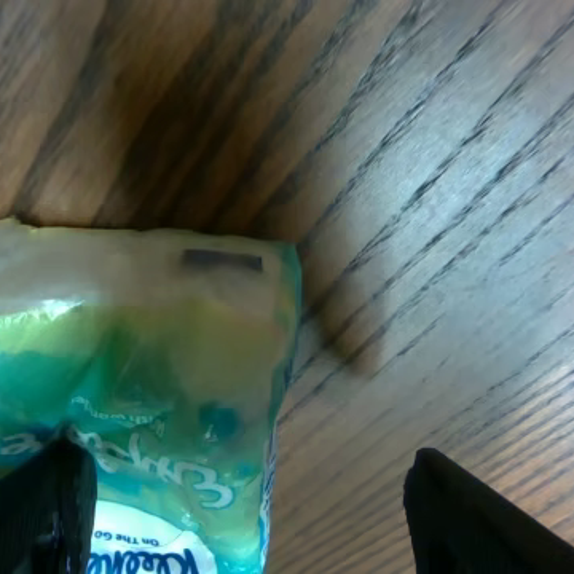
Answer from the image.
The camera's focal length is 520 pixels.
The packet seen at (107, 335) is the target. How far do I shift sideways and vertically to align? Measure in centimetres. Relative to where the gripper currently aims, the packet seen at (107, 335) lies 1.9 cm left and 3.4 cm up.
